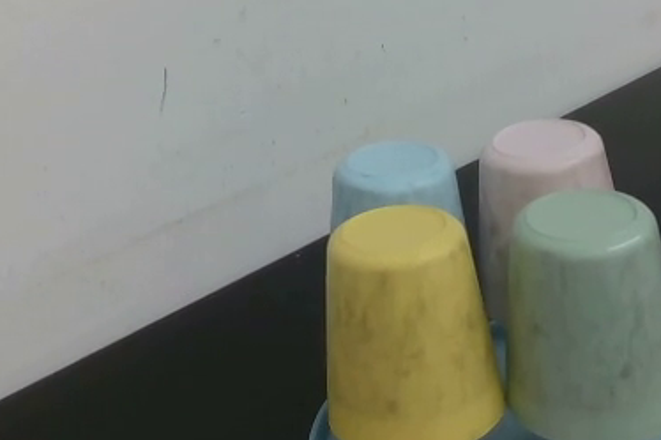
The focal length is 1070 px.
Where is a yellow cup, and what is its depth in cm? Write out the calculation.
Pixel: (416, 393)
Opposite edges: (327, 348), (484, 316)
Apparent span = sqrt((484 - 327)^2 + (348 - 316)^2) = 160 px
Physical span: about 6.1 cm
Depth = focal length * physical span / apparent span = 1070 * 6.1 / 160 = 40.8 cm
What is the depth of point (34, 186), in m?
0.602
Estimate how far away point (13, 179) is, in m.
0.593
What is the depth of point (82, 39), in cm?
60.2
